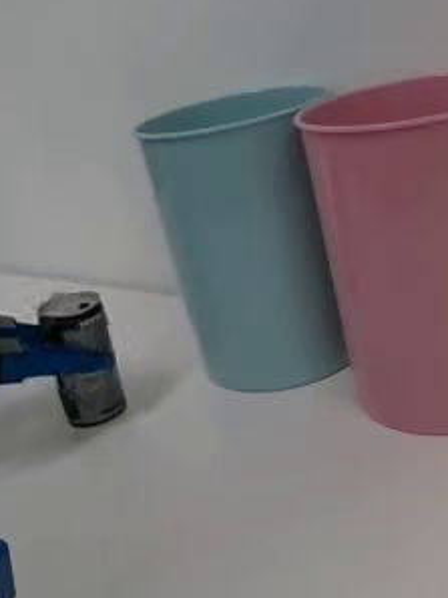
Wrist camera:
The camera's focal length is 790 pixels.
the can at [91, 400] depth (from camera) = 24.5 in
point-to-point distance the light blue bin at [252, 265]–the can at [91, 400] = 6.5 in
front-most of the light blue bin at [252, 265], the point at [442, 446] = The point at [442, 446]
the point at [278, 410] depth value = 23.5 in
